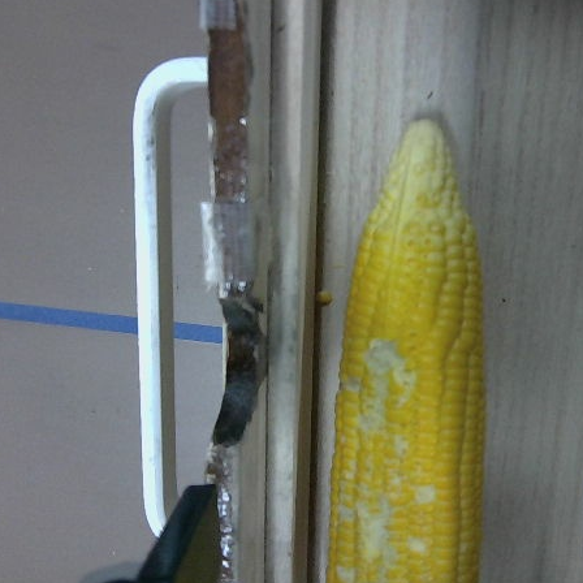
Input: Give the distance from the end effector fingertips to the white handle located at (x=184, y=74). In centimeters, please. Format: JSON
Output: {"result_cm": 13.6}
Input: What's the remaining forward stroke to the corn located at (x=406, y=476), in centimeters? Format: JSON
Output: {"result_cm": 2.2}
